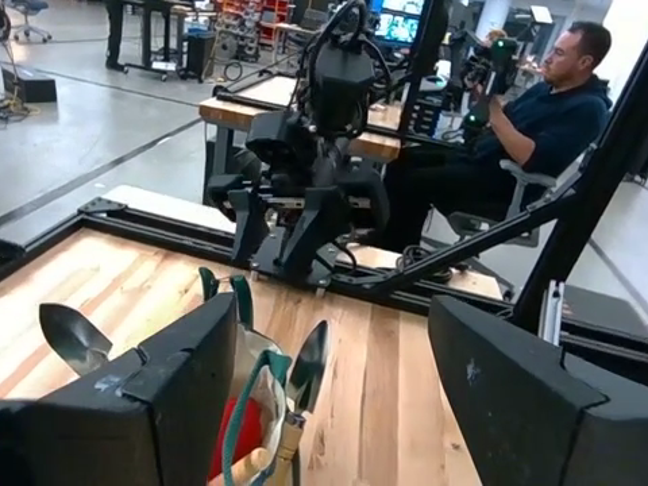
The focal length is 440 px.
Tell me the distance from the camera to the person at (544, 115). (Unit: centimetres) Leave out the unit.

154.3

From the camera's point of view, is pixel (377, 319) or pixel (66, 185) farther away?

pixel (66, 185)

In terms of distance to the camera, which is greater: pixel (100, 448) or pixel (415, 405)?

pixel (415, 405)

